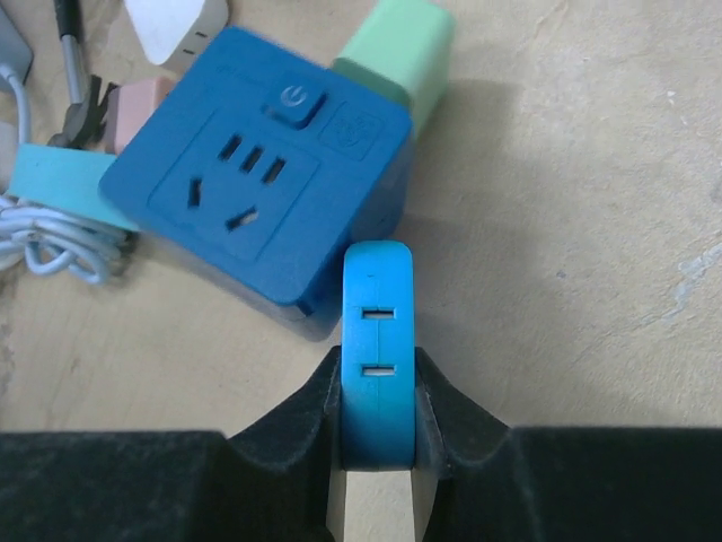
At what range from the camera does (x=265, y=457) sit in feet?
0.229

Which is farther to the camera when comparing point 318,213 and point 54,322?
point 54,322

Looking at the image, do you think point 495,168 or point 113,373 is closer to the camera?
point 495,168

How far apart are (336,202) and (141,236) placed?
218mm

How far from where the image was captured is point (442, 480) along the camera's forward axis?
0.233 ft

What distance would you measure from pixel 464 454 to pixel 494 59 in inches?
5.80

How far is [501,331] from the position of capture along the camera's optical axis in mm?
161

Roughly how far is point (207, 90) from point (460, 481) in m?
0.112

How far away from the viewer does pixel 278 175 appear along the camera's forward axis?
0.400 ft

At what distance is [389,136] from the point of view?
12.0 centimetres

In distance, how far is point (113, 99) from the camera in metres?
0.274

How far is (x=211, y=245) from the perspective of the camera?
0.384 ft

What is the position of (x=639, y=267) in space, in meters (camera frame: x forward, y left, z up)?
(0.138, -0.081, 0.001)

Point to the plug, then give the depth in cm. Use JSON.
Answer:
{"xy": [378, 317], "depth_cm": 11.2}

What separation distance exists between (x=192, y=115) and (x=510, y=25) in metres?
0.114

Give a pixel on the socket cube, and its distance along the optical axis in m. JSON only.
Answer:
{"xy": [260, 193], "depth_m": 0.119}

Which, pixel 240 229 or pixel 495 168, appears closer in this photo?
pixel 240 229

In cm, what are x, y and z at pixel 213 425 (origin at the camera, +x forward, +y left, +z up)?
(24.4, 7.3, -7.6)

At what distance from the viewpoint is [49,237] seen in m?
0.272
